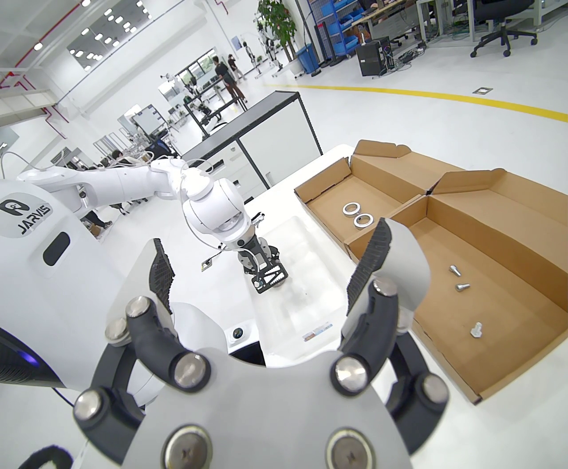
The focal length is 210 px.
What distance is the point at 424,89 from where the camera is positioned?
229.1 centimetres

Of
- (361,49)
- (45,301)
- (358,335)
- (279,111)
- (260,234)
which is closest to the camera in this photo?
(358,335)

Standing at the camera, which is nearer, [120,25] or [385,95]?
[385,95]

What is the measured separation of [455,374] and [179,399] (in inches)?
15.15

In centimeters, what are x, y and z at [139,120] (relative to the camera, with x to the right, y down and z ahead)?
(-287.3, -234.0, 450.0)

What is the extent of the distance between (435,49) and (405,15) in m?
0.841

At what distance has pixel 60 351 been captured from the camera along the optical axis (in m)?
0.300

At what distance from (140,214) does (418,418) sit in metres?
5.182

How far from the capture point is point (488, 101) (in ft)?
5.390

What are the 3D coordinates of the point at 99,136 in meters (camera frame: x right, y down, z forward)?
(-4.120, -2.206, 4.922)

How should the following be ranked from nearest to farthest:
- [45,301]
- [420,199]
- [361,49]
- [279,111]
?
[45,301] → [420,199] → [279,111] → [361,49]

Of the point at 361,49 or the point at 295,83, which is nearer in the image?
the point at 361,49

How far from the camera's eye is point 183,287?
6.859 feet

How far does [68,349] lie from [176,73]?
227.09 inches

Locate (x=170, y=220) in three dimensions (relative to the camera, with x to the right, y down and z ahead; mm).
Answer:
(-1607, -120, 3341)

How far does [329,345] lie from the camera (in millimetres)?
418

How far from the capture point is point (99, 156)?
200.76 inches

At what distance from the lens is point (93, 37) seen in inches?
157.07

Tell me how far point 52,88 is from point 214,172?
6348 mm

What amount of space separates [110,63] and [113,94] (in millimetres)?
616

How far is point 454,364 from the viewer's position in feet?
1.004

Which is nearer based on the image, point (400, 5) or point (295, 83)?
point (400, 5)

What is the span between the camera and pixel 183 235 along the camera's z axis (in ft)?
9.255
